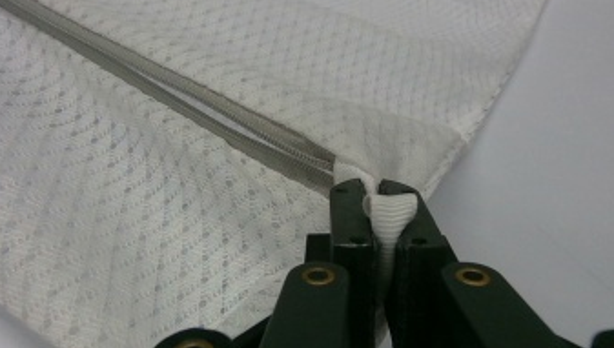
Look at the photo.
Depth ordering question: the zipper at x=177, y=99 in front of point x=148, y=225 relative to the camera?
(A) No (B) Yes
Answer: (A) No
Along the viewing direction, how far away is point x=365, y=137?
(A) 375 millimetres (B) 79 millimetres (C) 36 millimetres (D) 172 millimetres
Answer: (D) 172 millimetres
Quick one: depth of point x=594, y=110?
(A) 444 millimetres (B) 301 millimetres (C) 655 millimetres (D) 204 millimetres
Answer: (D) 204 millimetres
